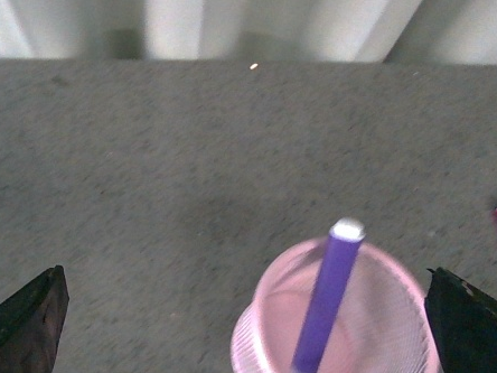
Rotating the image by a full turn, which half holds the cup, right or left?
right

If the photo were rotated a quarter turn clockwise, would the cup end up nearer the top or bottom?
bottom

